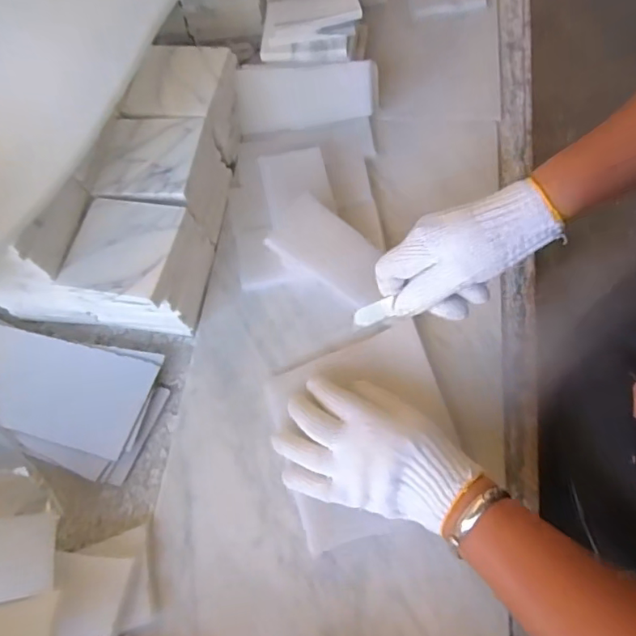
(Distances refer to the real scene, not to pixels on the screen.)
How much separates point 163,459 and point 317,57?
466 mm

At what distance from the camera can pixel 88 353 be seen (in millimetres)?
534

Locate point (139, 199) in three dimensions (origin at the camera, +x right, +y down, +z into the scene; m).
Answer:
(-0.174, -0.115, 0.508)

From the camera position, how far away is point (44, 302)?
52.6 centimetres

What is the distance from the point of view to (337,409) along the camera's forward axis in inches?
17.26

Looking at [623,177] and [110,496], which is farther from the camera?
[110,496]

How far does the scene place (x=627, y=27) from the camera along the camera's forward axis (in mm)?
1811

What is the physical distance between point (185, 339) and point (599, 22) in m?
2.005

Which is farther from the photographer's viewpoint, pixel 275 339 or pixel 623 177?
pixel 275 339

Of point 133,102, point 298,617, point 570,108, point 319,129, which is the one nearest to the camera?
point 298,617

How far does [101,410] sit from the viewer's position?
51.0cm

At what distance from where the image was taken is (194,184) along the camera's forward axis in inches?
20.70

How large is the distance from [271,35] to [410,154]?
0.207 meters

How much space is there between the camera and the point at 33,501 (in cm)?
48.7

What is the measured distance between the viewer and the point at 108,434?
0.498 m

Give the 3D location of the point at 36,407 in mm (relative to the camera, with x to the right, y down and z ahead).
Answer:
(-279, 89, 517)

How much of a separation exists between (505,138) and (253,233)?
31.1 centimetres

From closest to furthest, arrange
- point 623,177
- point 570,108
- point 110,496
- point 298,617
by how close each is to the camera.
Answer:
point 623,177 < point 298,617 < point 110,496 < point 570,108

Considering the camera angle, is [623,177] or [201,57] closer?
[623,177]

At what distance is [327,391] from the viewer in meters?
0.453

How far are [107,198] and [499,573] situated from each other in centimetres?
46.5

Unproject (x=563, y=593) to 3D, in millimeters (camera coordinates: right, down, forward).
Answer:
(146, 163, 310)

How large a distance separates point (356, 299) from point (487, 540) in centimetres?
24.8
